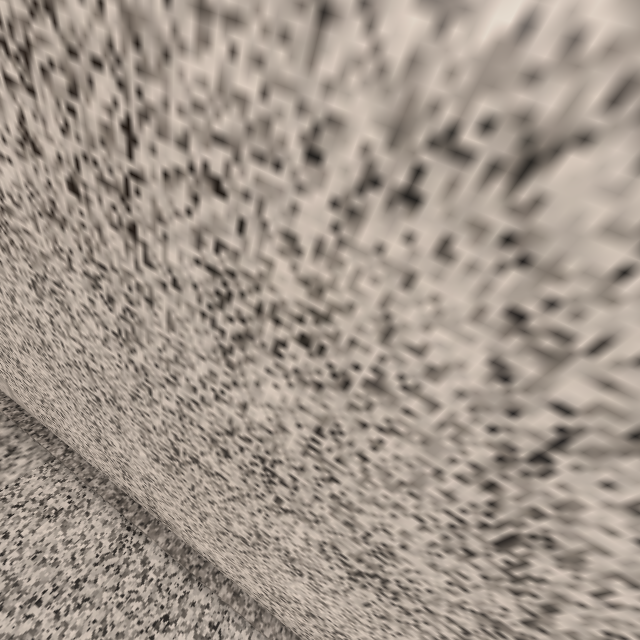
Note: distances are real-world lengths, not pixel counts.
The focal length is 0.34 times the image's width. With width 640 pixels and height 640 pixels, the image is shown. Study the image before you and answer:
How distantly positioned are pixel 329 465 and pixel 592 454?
0.443 feet

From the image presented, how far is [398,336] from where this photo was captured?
0.114 m

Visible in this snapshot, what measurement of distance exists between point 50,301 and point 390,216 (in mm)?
325

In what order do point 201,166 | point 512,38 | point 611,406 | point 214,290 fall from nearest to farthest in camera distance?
1. point 512,38
2. point 611,406
3. point 201,166
4. point 214,290

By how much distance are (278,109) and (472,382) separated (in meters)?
0.139

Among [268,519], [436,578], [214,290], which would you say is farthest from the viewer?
[268,519]

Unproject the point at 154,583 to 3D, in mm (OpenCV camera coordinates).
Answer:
(-240, 382, 354)

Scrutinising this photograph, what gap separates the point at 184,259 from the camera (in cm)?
14.7

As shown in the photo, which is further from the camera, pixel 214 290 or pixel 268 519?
pixel 268 519

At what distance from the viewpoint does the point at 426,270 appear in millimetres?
98

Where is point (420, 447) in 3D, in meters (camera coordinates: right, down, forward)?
(0.055, 0.070, 0.134)

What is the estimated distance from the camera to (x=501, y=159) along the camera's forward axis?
77mm

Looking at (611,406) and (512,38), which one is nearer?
(512,38)

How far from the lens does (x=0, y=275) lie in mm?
260

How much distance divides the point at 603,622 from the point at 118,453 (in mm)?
486

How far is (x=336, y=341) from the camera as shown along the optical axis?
0.128 metres

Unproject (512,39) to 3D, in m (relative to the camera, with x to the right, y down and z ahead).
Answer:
(0.053, -0.077, 0.067)

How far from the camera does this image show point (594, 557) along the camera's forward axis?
0.119 m

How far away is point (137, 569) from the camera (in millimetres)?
359

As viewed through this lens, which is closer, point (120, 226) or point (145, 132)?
point (145, 132)

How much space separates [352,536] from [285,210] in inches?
9.52

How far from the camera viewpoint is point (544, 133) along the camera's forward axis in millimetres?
71

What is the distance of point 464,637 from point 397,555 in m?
0.091
